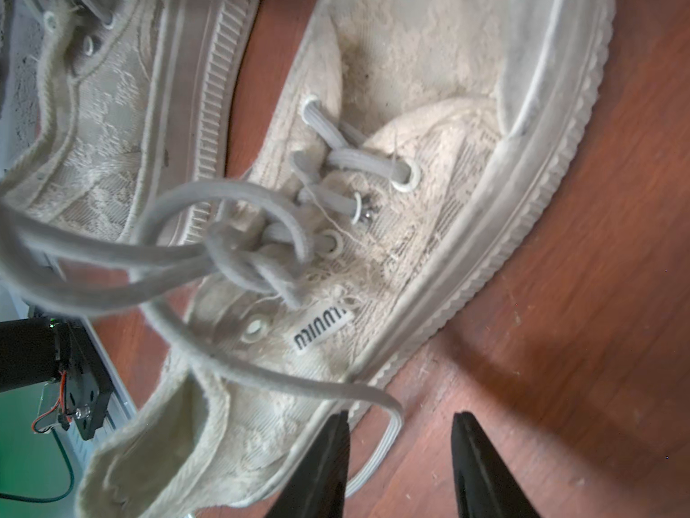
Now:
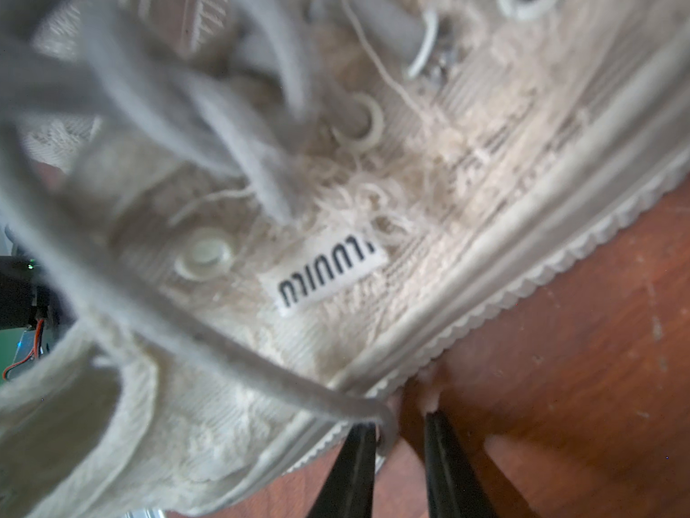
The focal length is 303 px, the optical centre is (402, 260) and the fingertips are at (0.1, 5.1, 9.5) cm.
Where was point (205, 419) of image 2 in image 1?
[255, 426]
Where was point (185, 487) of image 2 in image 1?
[245, 475]
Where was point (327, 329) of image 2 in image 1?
[325, 358]
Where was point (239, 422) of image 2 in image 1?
[277, 424]
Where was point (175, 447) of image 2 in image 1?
[238, 448]
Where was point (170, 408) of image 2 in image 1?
[235, 421]
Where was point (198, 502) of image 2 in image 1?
[253, 487]
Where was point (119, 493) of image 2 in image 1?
[203, 484]
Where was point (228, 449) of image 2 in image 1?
[271, 443]
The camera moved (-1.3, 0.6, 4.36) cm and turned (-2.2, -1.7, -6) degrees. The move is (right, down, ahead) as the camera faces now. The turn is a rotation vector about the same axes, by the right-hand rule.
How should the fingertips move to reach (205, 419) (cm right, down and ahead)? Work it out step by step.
In image 1: (255, 426)
Lens distortion: small, but non-square pixels can throw off triangulation
Depth by eye: about 8.0 cm
Right of the camera: about -5.2 cm
Down from the camera: about 3.9 cm
Offset = (right, down, depth) - fingertips = (-5.2, 3.9, 8.0) - (0.1, 5.1, 9.5) = (-5.3, -1.2, -1.5) cm
Between the fingers? no
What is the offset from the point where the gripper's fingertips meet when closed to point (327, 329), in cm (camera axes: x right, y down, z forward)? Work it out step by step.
In image 1: (325, 358)
Lens distortion: small
Corrected for the turn = (325, 358) rotated by (2.2, 1.7, 6) degrees = (326, 337)
Disparity in y = 337 - 329 = 8 px, too small to triangulate
Depth by eye: about 7.7 cm
Right of the camera: about -1.9 cm
Down from the camera: about 1.6 cm
Offset = (right, down, depth) - fingertips = (-1.9, 1.6, 7.7) - (0.1, 5.1, 9.5) = (-2.0, -3.5, -1.8) cm
Between the fingers? no
